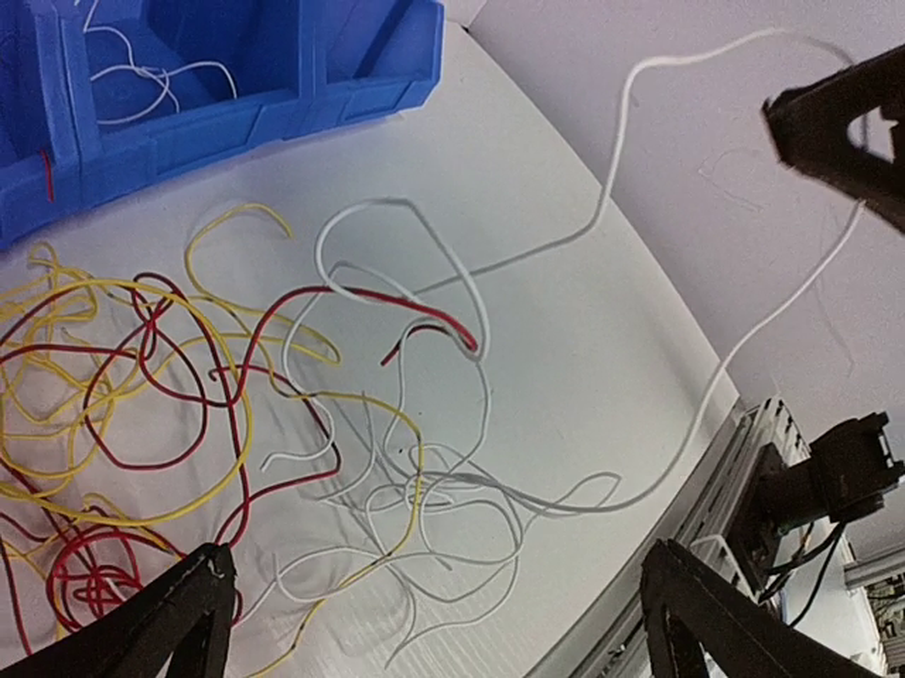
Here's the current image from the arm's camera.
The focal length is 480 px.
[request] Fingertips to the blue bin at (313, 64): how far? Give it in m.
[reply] 0.283 meters
